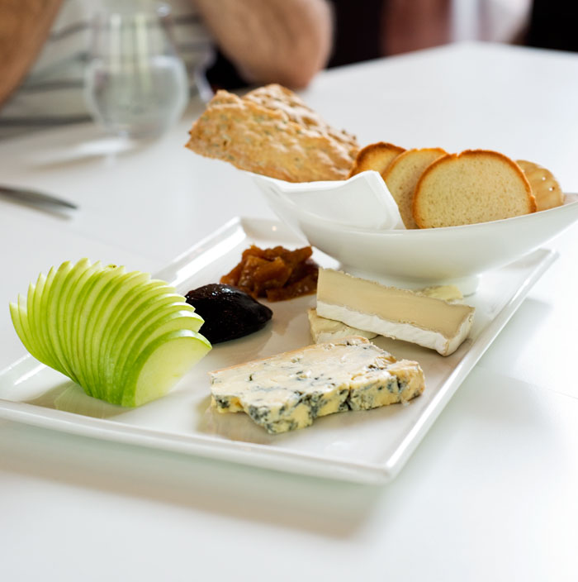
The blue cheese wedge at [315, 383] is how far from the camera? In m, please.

0.565

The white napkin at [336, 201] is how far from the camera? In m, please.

0.650

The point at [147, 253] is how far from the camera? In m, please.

0.819

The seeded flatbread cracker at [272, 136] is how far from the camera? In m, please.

0.697

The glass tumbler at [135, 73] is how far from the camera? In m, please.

1.068

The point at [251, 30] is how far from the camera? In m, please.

1.286

